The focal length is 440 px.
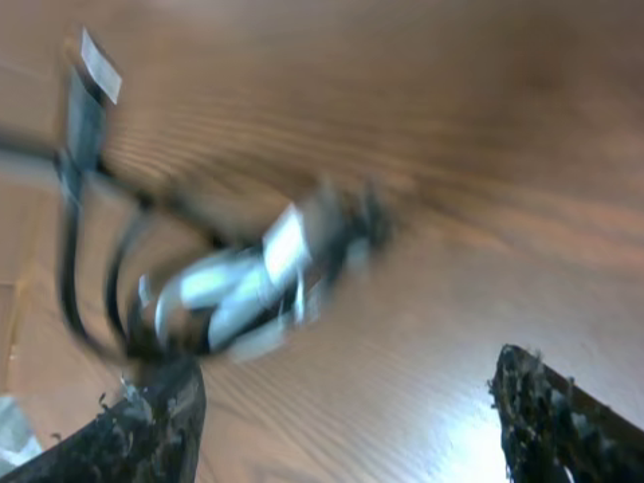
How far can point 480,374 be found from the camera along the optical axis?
0.781ft

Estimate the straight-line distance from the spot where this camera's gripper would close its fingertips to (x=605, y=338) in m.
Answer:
0.168

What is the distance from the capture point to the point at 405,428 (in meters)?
0.267

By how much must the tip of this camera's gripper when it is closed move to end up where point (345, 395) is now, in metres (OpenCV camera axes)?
(0.013, 0.072, 0.206)

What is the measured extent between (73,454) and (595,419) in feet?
0.264

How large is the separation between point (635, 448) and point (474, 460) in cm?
20.2

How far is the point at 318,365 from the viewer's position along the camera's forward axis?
0.320 meters

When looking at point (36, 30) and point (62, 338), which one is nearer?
point (62, 338)

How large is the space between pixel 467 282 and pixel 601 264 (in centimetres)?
6.9

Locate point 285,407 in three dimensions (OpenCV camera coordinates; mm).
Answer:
(-28, 128, 338)

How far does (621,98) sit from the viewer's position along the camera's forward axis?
0.673ft

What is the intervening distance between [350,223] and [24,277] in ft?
2.535

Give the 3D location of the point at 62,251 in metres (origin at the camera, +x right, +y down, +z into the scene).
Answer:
(-0.415, 0.016, 0.710)

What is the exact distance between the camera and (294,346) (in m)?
0.338

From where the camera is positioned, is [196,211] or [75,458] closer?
[75,458]

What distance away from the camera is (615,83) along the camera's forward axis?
8.17 inches

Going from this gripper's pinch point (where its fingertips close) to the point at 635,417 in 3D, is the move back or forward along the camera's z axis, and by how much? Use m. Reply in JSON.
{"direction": "forward", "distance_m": 0.094}

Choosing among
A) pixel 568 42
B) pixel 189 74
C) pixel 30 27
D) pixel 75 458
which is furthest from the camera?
pixel 30 27

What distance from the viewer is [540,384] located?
0.080 m

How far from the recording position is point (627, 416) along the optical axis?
19.1 cm

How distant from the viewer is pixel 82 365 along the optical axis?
0.612m

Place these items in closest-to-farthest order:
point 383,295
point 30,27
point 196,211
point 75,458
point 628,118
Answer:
point 75,458
point 628,118
point 383,295
point 196,211
point 30,27

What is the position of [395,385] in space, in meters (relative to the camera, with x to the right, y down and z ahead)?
(0.047, 0.091, 0.275)

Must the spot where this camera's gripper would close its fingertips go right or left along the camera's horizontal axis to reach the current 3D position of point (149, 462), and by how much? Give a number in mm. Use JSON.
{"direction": "left", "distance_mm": 37}

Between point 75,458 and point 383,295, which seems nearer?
point 75,458

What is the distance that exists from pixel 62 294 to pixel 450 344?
649mm

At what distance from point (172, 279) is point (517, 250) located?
359 mm
